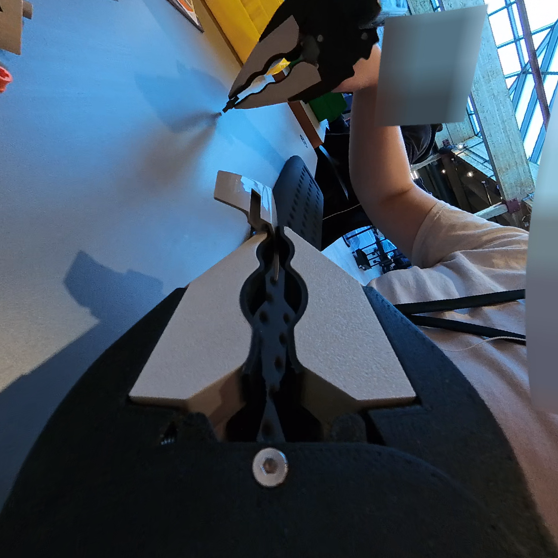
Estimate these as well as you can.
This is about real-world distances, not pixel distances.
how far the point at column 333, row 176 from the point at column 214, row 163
Around 92.3 centimetres.
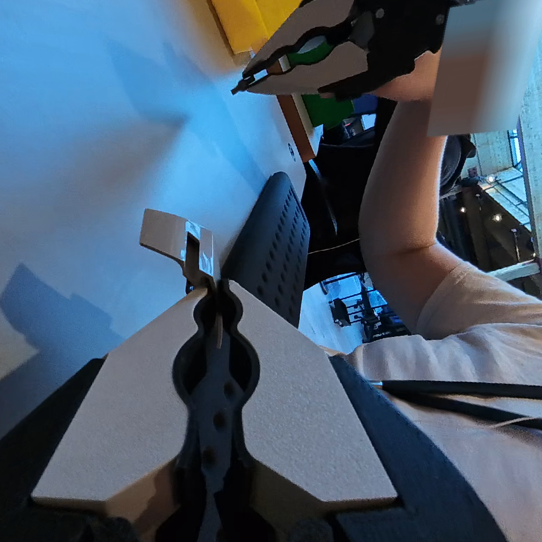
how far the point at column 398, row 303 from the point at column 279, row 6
Around 40.0 centimetres.
